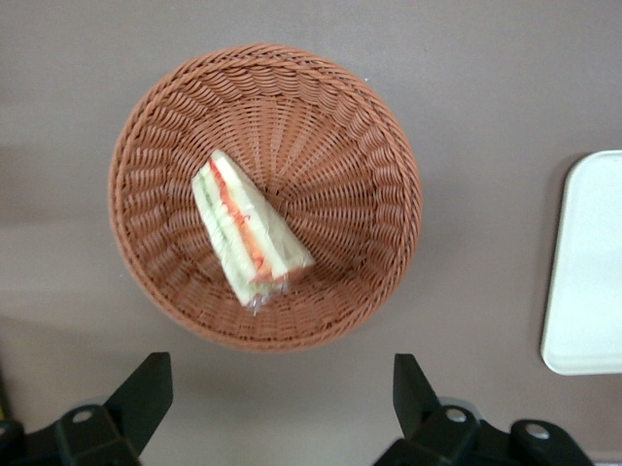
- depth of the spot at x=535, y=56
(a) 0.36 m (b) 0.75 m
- a
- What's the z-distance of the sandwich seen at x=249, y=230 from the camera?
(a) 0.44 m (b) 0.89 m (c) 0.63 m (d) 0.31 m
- d
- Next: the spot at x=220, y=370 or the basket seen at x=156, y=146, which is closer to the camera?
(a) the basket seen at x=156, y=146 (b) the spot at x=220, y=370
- a
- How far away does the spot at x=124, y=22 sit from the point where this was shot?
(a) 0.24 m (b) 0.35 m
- b
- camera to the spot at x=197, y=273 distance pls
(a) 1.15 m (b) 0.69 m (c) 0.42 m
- c
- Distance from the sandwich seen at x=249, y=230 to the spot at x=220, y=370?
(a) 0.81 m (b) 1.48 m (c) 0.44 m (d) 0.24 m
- d
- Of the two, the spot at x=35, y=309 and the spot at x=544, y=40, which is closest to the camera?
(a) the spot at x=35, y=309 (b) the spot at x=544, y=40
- b
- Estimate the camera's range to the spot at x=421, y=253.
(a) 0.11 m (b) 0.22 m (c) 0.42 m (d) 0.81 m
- c
